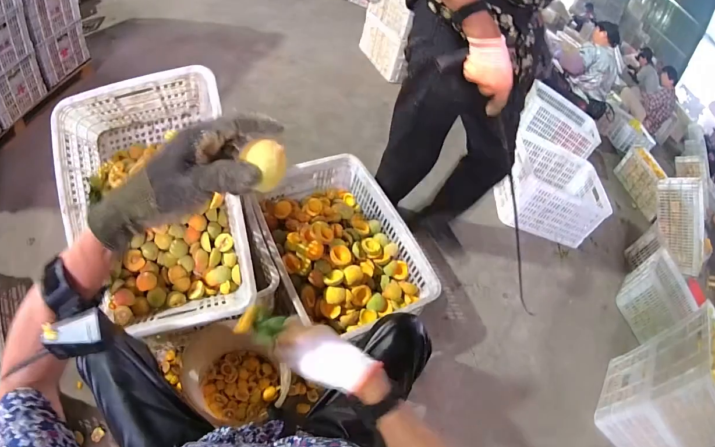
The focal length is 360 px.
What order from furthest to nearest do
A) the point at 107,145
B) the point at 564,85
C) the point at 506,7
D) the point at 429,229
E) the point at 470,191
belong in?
the point at 564,85, the point at 429,229, the point at 470,191, the point at 107,145, the point at 506,7

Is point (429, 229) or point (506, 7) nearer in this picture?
point (506, 7)

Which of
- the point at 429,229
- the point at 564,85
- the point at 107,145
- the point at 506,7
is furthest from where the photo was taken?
the point at 564,85

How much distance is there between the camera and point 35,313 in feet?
0.714

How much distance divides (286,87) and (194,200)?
1693 mm

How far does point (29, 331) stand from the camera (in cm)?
20.8

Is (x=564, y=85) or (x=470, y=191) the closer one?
(x=470, y=191)

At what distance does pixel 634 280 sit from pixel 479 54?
5.798 feet

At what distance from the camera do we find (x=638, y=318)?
4.659 ft

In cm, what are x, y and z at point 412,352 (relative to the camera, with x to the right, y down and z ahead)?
(10.3, 22.6, 60.5)

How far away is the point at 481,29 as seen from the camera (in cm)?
53.1

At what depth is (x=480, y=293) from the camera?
1312 mm

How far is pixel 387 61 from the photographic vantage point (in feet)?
7.038

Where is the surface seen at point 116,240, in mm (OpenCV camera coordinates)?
(-201, 11, 252)

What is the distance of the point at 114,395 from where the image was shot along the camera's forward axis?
43.0 centimetres

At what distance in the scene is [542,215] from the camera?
1.544m

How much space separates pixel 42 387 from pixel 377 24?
239.4 centimetres

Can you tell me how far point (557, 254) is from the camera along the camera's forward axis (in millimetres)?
1638

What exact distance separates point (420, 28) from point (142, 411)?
93.6 cm

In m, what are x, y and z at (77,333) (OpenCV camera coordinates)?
(-0.224, 0.086, 0.213)

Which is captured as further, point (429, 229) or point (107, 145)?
point (429, 229)

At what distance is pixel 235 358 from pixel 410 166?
2.500ft

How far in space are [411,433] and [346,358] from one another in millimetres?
128
